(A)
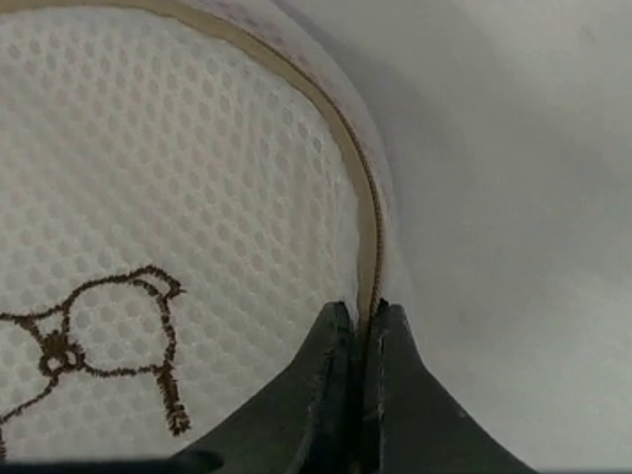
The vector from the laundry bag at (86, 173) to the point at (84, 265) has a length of 0.022 m.
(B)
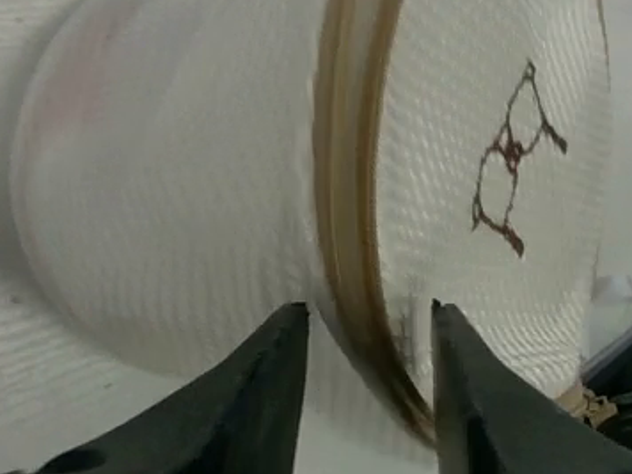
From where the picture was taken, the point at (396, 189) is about 0.150 m away.
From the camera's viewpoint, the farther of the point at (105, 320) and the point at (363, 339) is the point at (105, 320).
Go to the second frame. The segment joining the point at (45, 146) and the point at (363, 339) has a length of 0.135 m.
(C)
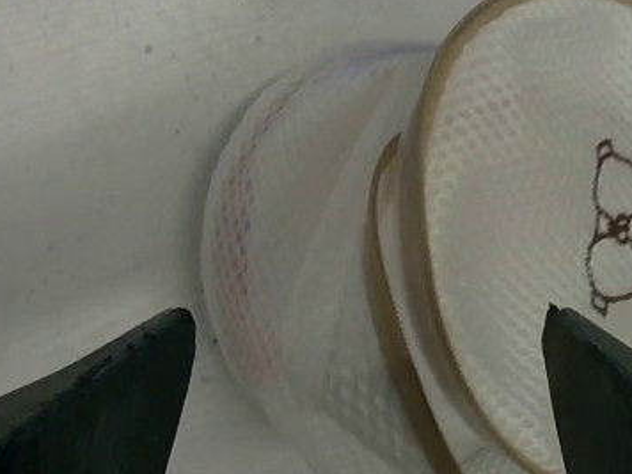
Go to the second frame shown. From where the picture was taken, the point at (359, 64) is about 0.141 m away.
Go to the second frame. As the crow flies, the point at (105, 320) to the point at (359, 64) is 0.139 m.
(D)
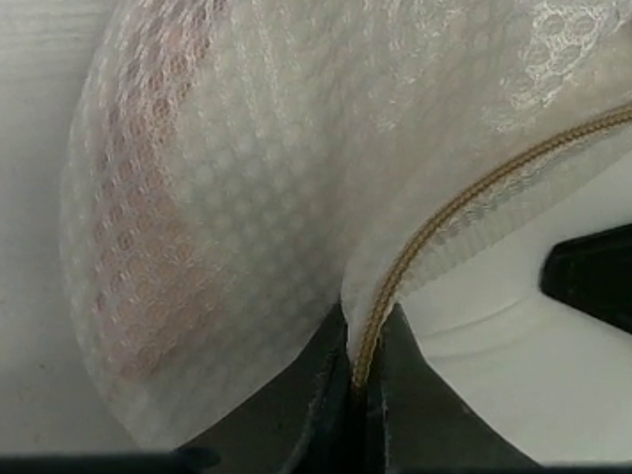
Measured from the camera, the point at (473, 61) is 0.130 m away.
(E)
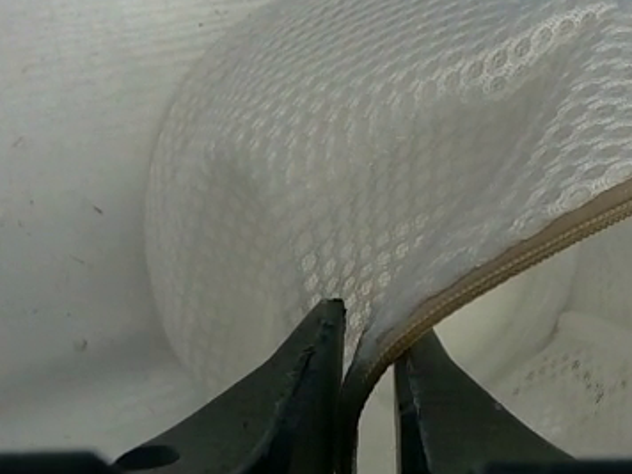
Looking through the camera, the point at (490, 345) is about 0.246 m away.
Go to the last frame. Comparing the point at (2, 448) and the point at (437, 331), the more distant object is the point at (437, 331).
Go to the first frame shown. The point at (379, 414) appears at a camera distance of 0.088 m.
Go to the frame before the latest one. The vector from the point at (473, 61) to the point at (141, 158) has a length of 0.071 m.
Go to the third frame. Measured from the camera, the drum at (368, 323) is 0.190 m away.
